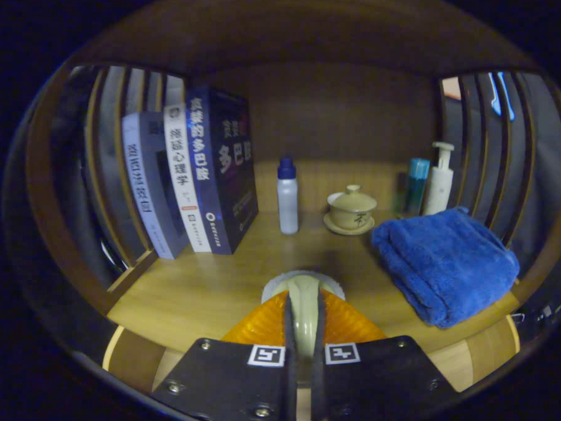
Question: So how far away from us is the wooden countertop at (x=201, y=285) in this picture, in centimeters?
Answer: 22.6 cm

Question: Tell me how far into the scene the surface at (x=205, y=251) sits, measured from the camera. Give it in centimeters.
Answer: 29.5 cm

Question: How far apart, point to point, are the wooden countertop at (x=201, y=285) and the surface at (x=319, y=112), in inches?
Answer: 14.8 in

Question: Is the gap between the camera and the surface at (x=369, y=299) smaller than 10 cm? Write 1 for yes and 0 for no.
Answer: 0

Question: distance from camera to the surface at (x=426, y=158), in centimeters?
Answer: 33.9 cm

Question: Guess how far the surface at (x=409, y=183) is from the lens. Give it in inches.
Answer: 12.1 in

